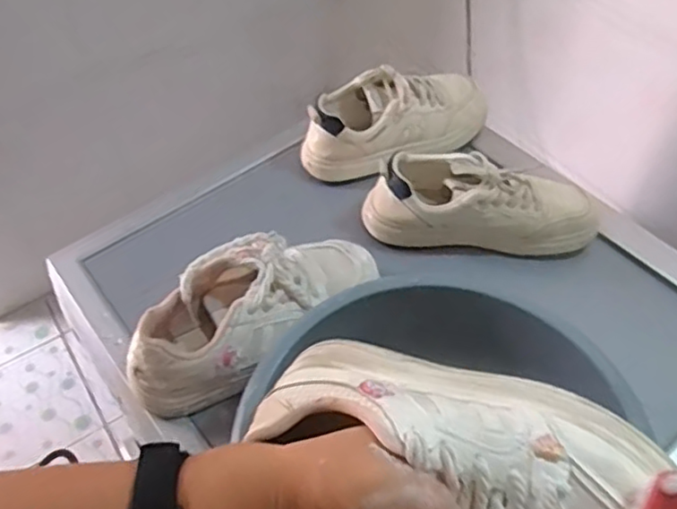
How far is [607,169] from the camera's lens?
110.4cm

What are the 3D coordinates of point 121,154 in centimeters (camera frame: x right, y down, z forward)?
(-63.1, -29.0, 186.0)

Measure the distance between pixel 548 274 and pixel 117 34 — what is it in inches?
50.98

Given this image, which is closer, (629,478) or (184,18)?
(629,478)

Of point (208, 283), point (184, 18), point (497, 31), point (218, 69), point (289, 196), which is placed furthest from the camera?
point (218, 69)

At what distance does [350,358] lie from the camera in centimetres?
41.9

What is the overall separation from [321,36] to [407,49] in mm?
213

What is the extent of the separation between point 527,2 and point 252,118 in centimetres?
97.1

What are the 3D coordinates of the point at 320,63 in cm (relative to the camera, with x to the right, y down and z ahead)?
(-4.2, -43.2, 144.8)

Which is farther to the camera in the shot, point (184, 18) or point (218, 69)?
point (218, 69)

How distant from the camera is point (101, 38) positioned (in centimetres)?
157.0

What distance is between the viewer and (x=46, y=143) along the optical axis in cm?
186.2

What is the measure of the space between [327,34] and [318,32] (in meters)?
0.023

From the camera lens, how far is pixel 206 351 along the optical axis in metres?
0.542

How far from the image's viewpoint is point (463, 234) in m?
0.689

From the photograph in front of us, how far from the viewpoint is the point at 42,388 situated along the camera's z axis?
1.548 meters

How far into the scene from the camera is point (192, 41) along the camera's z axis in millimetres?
1667

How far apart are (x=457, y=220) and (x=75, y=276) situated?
1.374 ft

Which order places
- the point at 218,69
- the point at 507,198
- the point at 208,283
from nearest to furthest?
1. the point at 208,283
2. the point at 507,198
3. the point at 218,69

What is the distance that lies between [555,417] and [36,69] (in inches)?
63.99

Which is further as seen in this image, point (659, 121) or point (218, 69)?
point (218, 69)

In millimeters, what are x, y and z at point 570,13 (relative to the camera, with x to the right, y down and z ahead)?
(374, -387, 1030)

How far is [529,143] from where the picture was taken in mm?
1208
